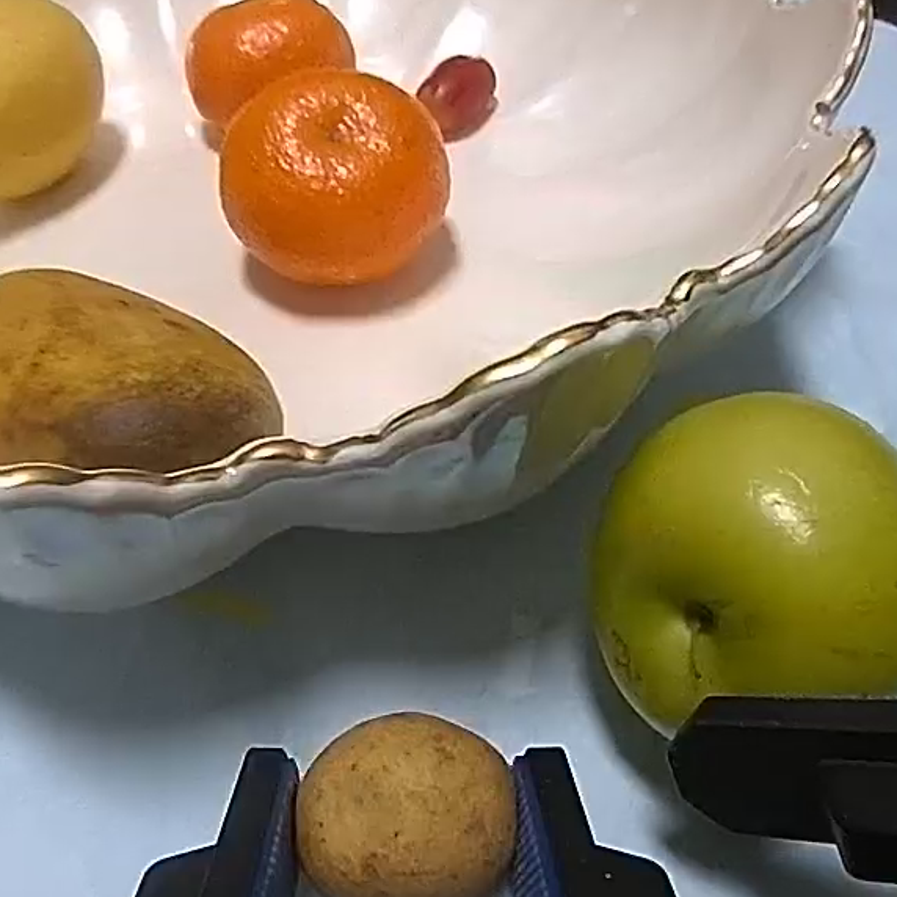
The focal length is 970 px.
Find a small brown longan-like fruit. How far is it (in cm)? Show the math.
Location: (410, 808)
Edges: (297, 816), (515, 816)
Apparent size = 515 − 297 = 218 px
Real size ≈ 2.5 cm
Depth = focal length × real size ÷ apparent size = 970 × 2.5 ÷ 218 = 11.1 cm
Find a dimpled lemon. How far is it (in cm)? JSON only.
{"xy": [0, 115], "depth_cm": 20.1}
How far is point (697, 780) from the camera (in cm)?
10.5
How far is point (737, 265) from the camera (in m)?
0.118
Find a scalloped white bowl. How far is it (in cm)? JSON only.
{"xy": [662, 171], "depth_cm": 20.3}
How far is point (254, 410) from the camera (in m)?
0.133
